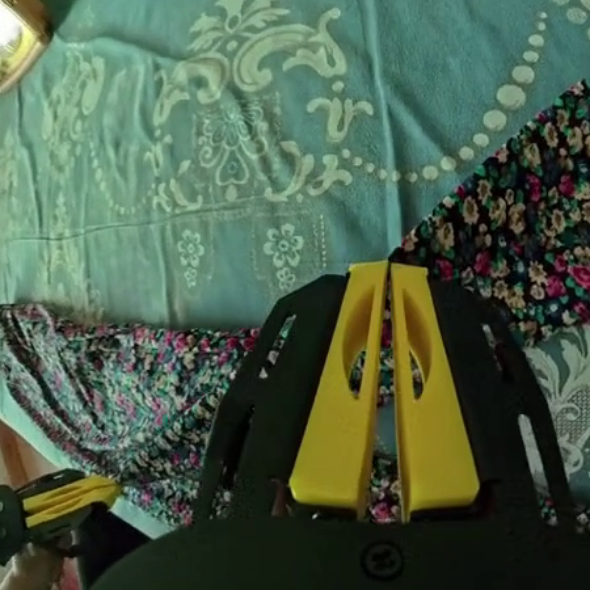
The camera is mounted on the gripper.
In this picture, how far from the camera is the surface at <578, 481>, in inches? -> Approximately 7.7 in
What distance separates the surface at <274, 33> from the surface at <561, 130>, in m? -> Approximately 0.281 m
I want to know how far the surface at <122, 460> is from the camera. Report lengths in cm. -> Approximately 47.8 cm
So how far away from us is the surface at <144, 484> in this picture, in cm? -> Approximately 45.2 cm
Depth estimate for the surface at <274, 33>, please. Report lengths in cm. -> Approximately 31.3 cm
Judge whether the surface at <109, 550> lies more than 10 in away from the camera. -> Yes
